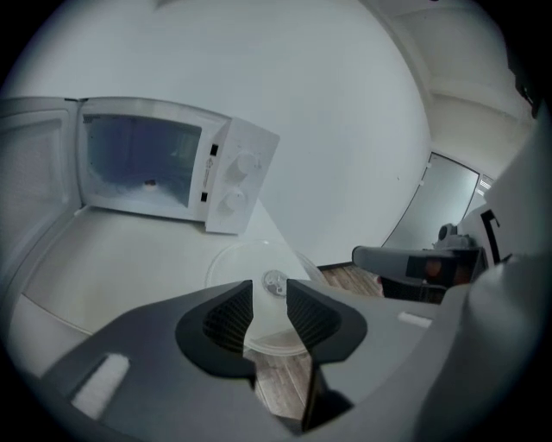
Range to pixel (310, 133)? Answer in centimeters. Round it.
About 61 cm
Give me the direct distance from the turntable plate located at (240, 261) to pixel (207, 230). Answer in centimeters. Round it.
About 10 cm
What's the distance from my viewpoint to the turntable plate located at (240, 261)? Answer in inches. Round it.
About 10 in
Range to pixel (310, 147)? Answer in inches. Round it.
About 25 in
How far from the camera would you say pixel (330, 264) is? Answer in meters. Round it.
About 1.49 m
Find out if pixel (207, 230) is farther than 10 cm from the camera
Yes
